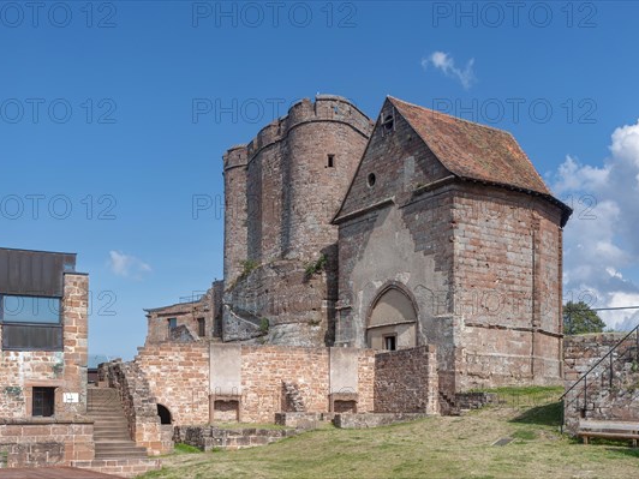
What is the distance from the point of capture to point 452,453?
17.7m

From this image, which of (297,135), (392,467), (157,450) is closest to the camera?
(392,467)

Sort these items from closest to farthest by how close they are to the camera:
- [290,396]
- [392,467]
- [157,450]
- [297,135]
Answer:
[392,467] < [157,450] < [290,396] < [297,135]

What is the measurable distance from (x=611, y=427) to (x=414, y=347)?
1068 cm

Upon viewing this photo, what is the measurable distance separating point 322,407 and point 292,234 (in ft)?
52.9

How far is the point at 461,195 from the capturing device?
29277 mm

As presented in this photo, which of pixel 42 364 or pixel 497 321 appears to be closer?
pixel 42 364

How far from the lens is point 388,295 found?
32.0 metres

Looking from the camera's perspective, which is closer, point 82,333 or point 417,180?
point 82,333

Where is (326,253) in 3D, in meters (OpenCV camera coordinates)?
(0.32, 0.69, 40.26)

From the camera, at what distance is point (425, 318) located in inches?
1171

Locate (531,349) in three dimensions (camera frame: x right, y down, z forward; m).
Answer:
(7.52, 3.92, 29.93)

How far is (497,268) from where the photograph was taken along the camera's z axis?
1167 inches

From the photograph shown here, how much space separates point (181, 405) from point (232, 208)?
2656 cm

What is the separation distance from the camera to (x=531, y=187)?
31232 millimetres

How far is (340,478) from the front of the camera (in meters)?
16.1

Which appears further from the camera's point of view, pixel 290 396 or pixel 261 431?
pixel 290 396

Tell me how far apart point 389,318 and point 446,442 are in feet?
38.3

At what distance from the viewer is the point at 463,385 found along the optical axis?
27.6 meters

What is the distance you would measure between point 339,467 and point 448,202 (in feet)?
45.9

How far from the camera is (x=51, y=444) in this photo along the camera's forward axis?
62.6 feet

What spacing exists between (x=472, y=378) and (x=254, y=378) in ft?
23.8

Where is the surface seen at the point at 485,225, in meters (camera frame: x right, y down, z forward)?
(5.84, -0.51, 29.63)
